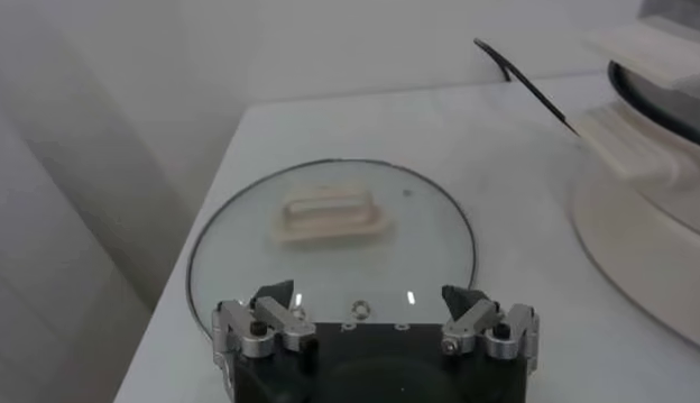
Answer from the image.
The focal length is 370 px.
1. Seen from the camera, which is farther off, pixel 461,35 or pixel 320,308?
pixel 461,35
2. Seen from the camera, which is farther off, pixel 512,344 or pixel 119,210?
pixel 119,210
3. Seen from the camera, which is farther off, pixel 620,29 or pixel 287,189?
pixel 287,189
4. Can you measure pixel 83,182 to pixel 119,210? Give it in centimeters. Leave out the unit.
8.2
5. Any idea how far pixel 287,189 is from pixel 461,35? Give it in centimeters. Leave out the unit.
37.3
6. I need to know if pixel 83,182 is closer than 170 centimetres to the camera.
Yes
